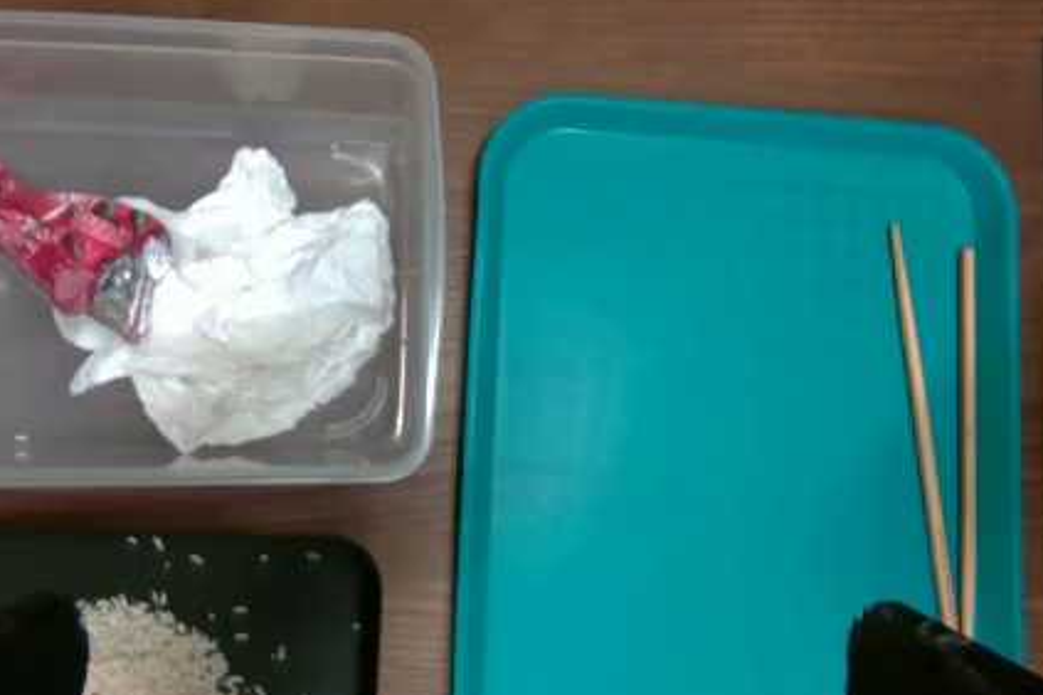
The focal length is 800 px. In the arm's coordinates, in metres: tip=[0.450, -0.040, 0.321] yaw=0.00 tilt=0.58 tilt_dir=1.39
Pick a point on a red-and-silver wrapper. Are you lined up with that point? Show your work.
Red-and-silver wrapper: at (82, 245)
Spot straight below the gripper: (394, 485)
Offset right in the picture: about -0.143 m
Offset up in the picture: about 0.108 m
Picture right, in the arm's axes = (cos(yaw), sin(yaw)) = (cos(0.00), sin(0.00)) = (1.000, 0.000)
Picture up, in the arm's axes = (-sin(yaw), cos(yaw)) = (0.000, 1.000)
Move = offset right * picture right + offset up * picture up = -0.143 * (1.000, 0.000) + 0.108 * (0.000, 1.000) = (-0.143, 0.108) m
New position = tip + move = (0.450, -0.040) + (-0.143, 0.108) = (0.307, 0.068) m
Length of the move = sqrt((-0.143)^2 + 0.108^2) = 0.179 m
Lined up (within 0.02 m)? 0.179 >= 0.02, so no
